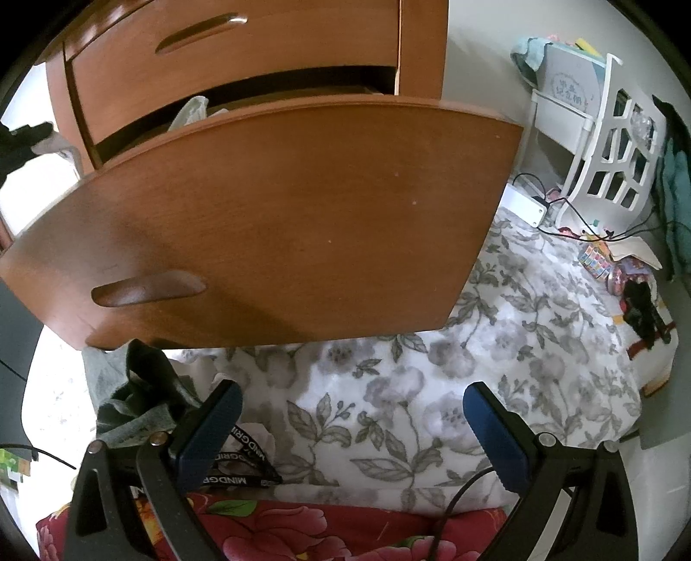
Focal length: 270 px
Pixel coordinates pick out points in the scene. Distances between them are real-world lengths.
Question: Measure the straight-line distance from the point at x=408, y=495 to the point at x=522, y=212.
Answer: It comes to 21.5 inches.

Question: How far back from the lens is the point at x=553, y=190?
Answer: It's about 23.2 inches away.

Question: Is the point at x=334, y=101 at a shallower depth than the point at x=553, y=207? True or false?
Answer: True

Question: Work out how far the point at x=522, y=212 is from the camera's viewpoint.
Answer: About 17.7 inches from the camera.

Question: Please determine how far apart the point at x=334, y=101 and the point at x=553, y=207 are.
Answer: Just about 25.8 inches.

